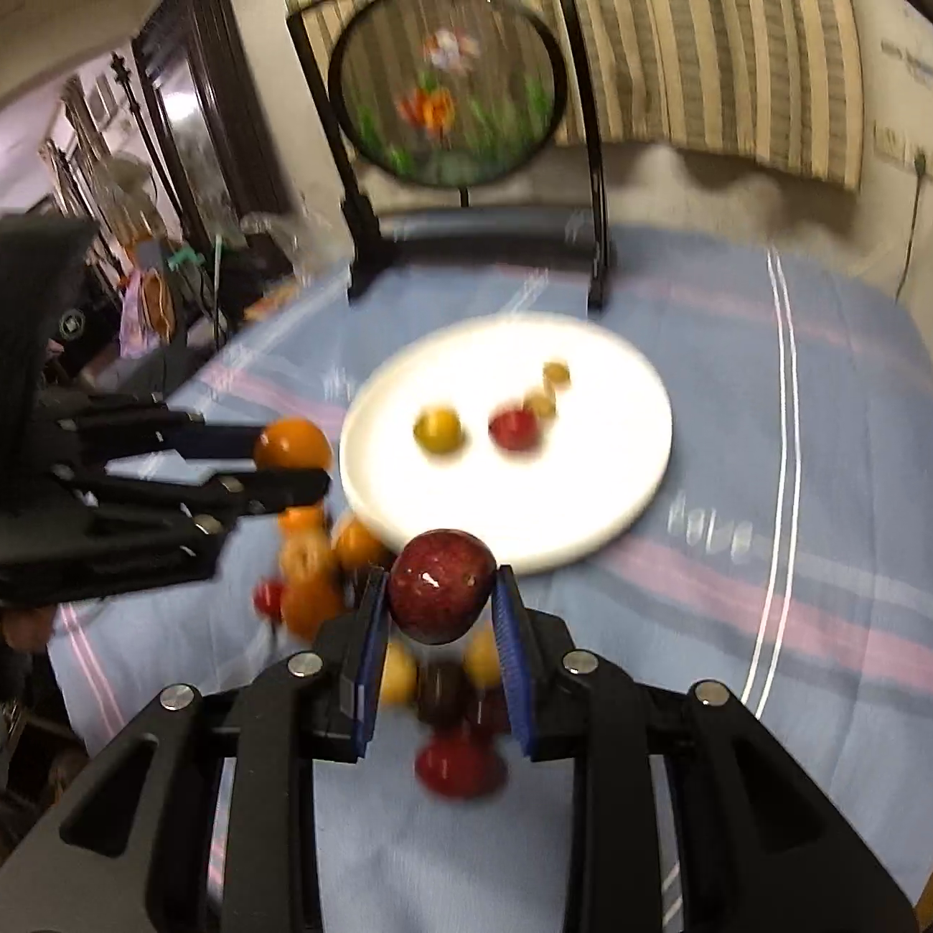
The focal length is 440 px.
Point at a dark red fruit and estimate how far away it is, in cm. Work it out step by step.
Location: (442, 596)
Opposite edges: (412, 639), (465, 533)
Apparent size = √((465 - 412)² + (639 - 533)²) = 119 px
Physical size ≈ 3.1 cm
Depth = focal length × physical size / apparent size = 440 × 3.1 / 119 = 11.5 cm
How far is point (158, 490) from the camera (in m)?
0.116
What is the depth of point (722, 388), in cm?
32.7
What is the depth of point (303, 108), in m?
1.082
